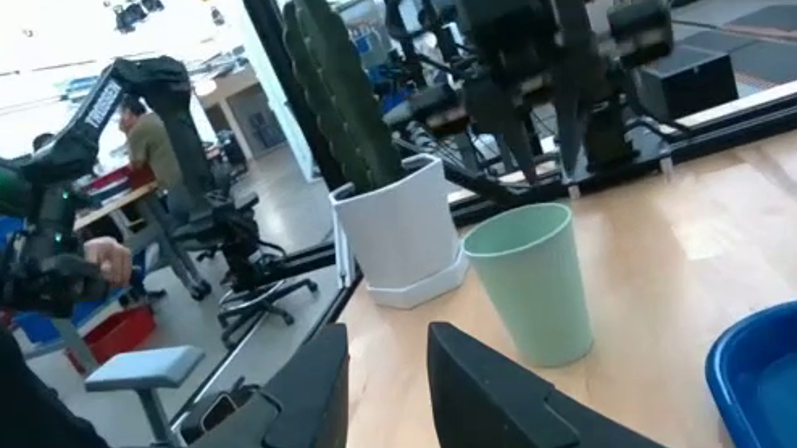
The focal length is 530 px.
Q1. Does the pale green cup appear on the right-hand side relative to the gripper? Answer yes or no.
A1. Yes.

Q2. how far sideways is the tray at (788, 358) from the tool tip
(in m) Tell me briefly.
A2. Best guess: 0.249 m to the right.

Q3. Along the gripper frame's vertical axis, how far is the tray at (788, 358) from where the gripper points, in m? Tell me briefly.
A3. Shift 0.109 m down to line up.

Q4. Along the direction of approach, how far does the tray at (788, 358) lie ahead of the tips, in m? Tell me briefly.
A4. Looks like 0.169 m.

Q5. How far forward, along the gripper's axis, is the pale green cup from the tips of the jaws, in m? Tell me briefly.
A5. About 0.233 m, forward only.

